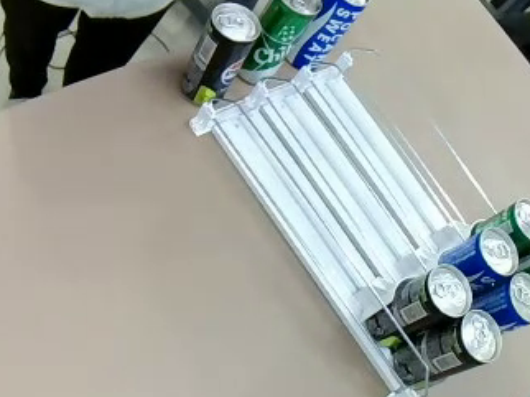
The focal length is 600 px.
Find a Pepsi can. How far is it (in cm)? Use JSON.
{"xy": [486, 256], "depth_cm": 55.7}
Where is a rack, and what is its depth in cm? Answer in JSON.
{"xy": [348, 190], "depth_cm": 68.4}
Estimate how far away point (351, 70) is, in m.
0.77
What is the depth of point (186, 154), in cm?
61.1
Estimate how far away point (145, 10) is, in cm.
88.1
